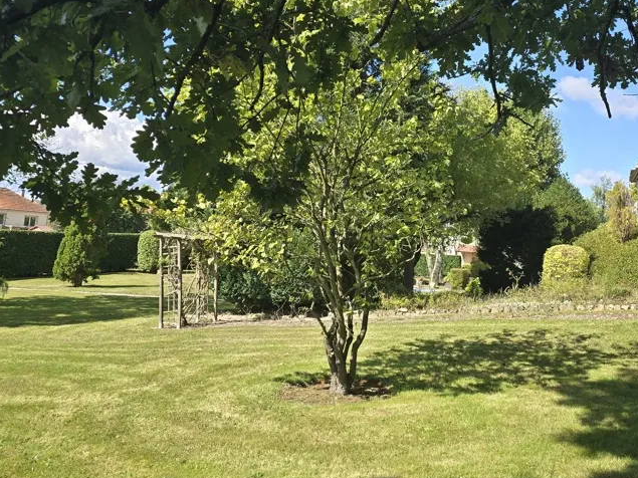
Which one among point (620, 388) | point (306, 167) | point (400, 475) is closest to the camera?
point (306, 167)

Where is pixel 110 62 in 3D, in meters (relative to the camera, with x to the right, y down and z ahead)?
(-1.04, -0.89, 3.31)

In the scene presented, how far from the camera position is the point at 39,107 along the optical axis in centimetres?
256

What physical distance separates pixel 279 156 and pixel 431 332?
8379mm

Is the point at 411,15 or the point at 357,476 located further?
the point at 357,476

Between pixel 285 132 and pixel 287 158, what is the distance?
2.98m

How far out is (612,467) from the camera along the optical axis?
201 inches

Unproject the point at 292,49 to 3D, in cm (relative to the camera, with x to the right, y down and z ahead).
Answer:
(-15, -114, 384)

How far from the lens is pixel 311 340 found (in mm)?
12150

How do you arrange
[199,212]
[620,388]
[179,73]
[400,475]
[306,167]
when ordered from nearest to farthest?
[179,73] < [306,167] < [400,475] < [620,388] < [199,212]

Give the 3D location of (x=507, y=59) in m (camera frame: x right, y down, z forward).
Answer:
(1.58, -1.50, 5.16)

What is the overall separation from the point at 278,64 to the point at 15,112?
3.44 ft

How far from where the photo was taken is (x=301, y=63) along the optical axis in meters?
3.19

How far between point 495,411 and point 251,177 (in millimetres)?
4660

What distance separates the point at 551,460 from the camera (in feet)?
17.5

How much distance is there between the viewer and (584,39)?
5.06m

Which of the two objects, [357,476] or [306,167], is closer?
[306,167]

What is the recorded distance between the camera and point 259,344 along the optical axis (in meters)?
11.9

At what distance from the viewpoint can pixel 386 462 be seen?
558cm

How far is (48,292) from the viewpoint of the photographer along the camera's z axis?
24220 mm

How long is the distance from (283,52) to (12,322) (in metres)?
14.8

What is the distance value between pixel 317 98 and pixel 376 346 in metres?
5.53

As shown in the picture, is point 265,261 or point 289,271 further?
point 289,271
